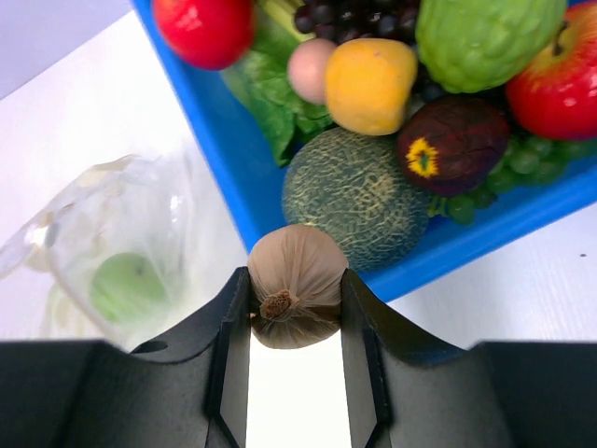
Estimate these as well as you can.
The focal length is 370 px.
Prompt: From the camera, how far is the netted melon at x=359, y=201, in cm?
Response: approximately 24.4 centimeters

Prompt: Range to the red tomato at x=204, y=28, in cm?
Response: approximately 27.3 centimeters

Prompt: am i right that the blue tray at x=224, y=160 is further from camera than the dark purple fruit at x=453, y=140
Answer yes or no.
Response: yes

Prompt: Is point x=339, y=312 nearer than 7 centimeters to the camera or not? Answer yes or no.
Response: no

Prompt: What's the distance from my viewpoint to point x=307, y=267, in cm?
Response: approximately 13.1 centimeters

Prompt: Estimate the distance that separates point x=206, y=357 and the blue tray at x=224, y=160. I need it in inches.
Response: approximately 9.4 inches

